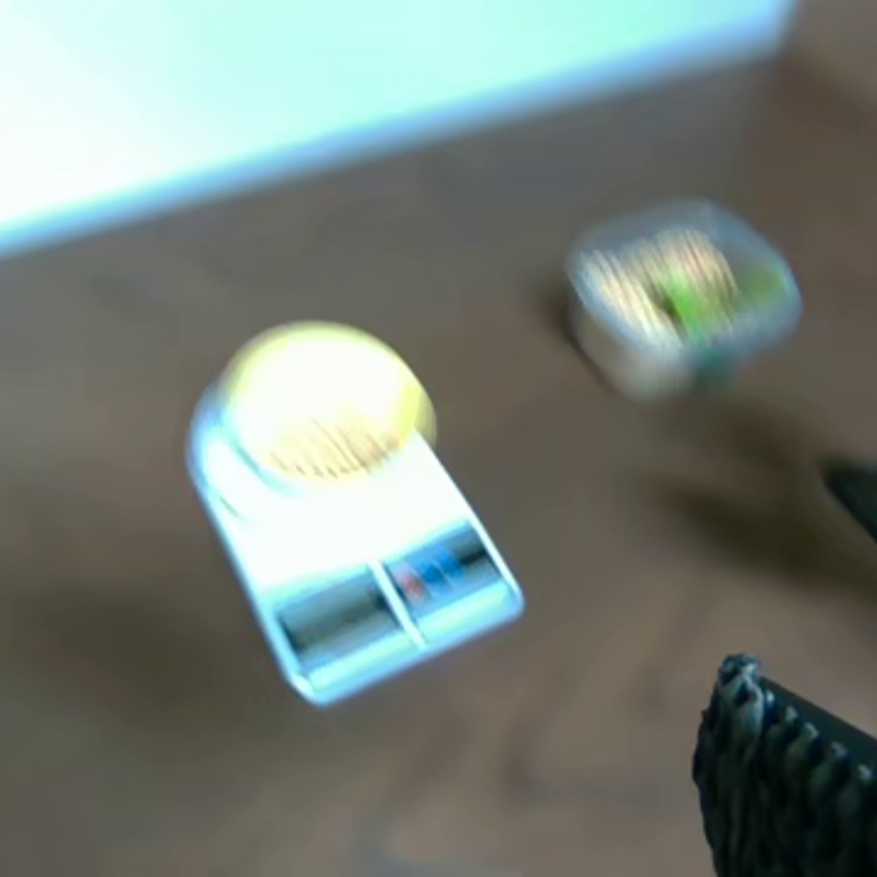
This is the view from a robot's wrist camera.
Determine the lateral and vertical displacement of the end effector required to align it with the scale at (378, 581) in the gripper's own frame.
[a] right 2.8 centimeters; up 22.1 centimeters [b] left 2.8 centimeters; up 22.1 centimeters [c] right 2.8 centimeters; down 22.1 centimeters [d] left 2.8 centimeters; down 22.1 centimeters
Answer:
c
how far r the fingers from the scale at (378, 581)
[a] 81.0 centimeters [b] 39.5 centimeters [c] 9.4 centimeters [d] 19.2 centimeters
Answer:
b
